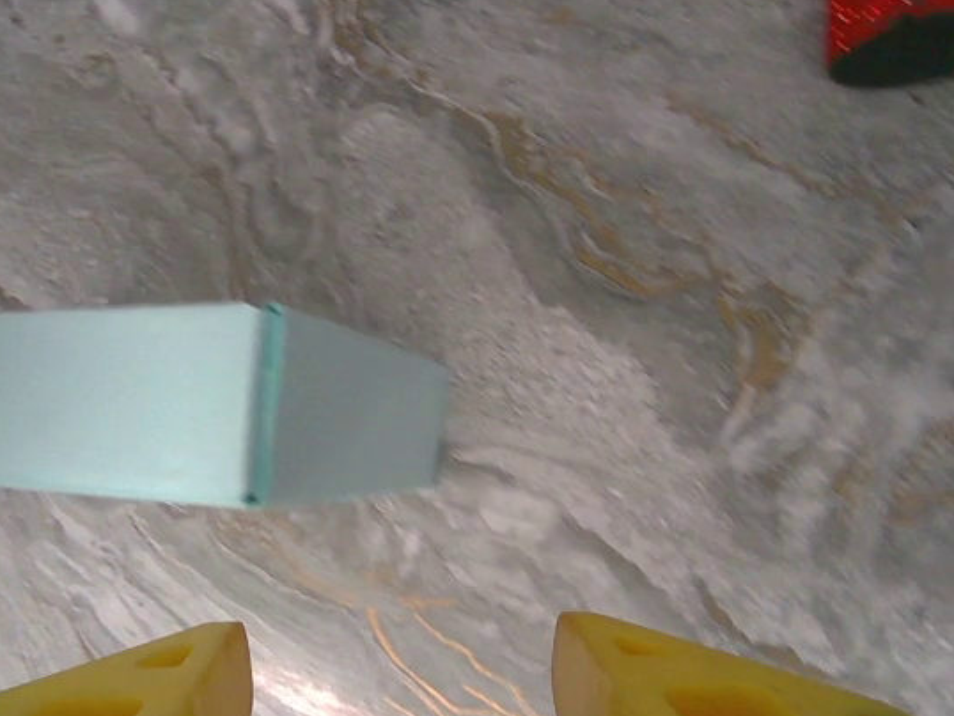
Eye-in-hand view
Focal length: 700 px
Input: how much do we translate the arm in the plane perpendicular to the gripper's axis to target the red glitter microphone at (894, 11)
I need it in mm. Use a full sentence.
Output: The horizontal and vertical correction to target the red glitter microphone at (894, 11) is 113 mm to the right and 83 mm up.
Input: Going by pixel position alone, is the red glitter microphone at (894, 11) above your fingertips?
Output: Yes.
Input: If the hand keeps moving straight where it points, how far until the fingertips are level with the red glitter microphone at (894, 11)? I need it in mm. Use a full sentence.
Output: The red glitter microphone at (894, 11) lies ahead of the gripper tips, along the gripper axis, by 108 mm.
